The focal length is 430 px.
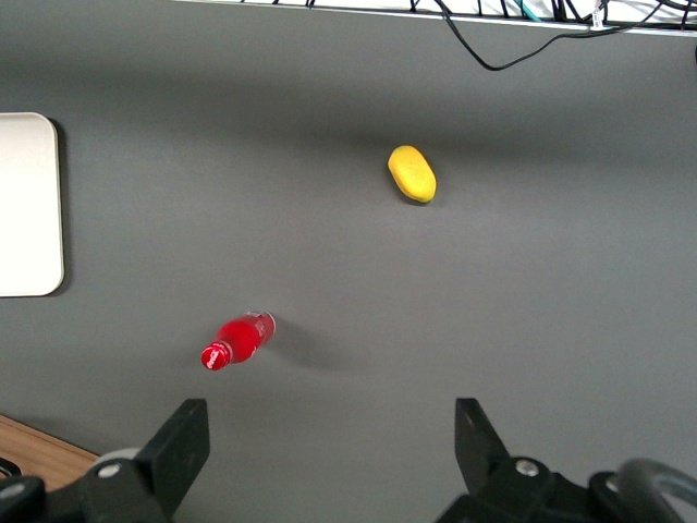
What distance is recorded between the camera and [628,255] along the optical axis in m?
0.63

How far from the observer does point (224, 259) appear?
0.63 metres

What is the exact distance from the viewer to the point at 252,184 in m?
0.63

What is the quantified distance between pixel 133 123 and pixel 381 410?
21.79 inches

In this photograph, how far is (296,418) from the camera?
65.0cm

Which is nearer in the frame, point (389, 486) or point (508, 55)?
point (508, 55)

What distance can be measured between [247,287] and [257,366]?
120 millimetres

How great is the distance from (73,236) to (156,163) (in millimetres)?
164

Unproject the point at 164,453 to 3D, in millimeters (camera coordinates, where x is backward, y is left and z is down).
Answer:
(-114, 50, 51)

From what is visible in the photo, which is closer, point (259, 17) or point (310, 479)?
point (259, 17)

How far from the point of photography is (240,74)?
61.6cm

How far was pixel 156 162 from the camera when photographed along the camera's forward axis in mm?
628

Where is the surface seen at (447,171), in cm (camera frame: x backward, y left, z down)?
(-62.2, -13.2, -12.5)

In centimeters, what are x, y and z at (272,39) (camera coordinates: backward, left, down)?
(-61.1, 11.6, -30.8)

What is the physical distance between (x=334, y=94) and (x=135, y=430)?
1.926 ft

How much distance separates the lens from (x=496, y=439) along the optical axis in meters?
0.12

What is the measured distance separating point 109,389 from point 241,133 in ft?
1.42

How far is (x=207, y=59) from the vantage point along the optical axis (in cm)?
61.5

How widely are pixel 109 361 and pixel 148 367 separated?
0.06m

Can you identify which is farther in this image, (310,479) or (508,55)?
(310,479)

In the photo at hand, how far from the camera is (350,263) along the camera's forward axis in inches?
24.87
